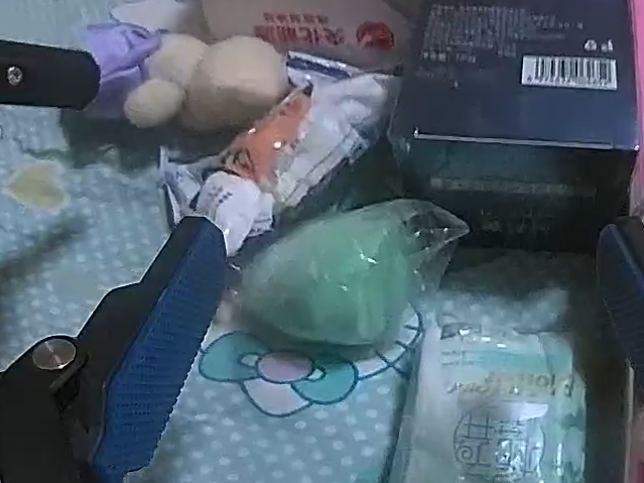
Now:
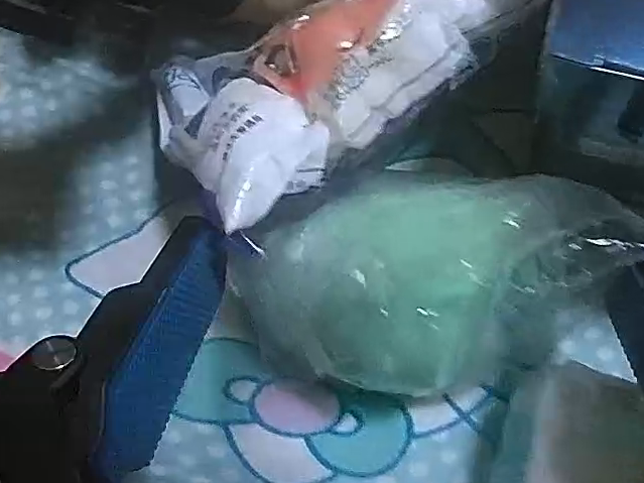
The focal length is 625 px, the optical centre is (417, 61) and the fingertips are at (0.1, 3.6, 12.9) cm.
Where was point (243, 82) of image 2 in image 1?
[219, 173]
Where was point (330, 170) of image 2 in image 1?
[276, 220]
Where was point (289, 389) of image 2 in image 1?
[278, 357]
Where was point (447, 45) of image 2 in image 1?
[343, 136]
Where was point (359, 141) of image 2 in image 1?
[292, 202]
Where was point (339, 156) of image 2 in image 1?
[280, 211]
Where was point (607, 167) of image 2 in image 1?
[456, 195]
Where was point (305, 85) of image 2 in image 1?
[258, 172]
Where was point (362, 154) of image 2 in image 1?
[296, 209]
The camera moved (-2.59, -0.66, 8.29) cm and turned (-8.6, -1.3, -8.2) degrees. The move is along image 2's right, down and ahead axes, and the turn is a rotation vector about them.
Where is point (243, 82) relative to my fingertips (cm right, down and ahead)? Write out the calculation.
Match in image 1: (219, 173)
Lens distortion: too large to triangulate
Depth ≈ 12.3 cm
Right of the camera = (x − centre x) × depth ÷ focal length = (243 − 417) × 12.3 ÷ 625 = -3.4 cm
Down from the camera = (y − centre y) × depth ÷ focal length = (82 − 61) × 12.3 ÷ 625 = 0.4 cm
From the fingertips = (right, down, depth) − fingertips = (-3.4, 0.4, 12.3) − (0.1, 3.6, 12.9) = (-3.5, -3.2, -0.6) cm
Is that point where the fingertips would close? no
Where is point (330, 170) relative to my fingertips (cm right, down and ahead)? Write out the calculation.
Match in image 1: (276, 220)
Lens distortion: small
Without the rotation = (276, 220) rotated by (8.6, 1.3, 8.2) degrees = (280, 103)
Parallax in y = 103 − 170 = -67 px
Pixels from centre = 103 − 61 = 42 px
Depth = (focal length × move down − pixels from centre × move ahead) ÷ parallax = (625 × (-0.66) − 42 × 8.29) ÷ (-67) = (-412.5 − 348.18) ÷ (-67) = -760.68 ÷ (-67) = 11.4 cm
Right of the camera = (x − centre x) × depth ÷ focal length = (330 − 417) × 11.4 ÷ 625 = -1.6 cm
Down from the camera = (y − centre y) × depth ÷ focal length = (170 − 61) × 11.4 ÷ 625 = 2.0 cm
From the fingertips = (right, down, depth) − fingertips = (-1.6, 2.0, 11.4) − (0.1, 3.6, 12.9) = (-1.7, -1.6, -1.5) cm
Is that point where the fingertips would close? no
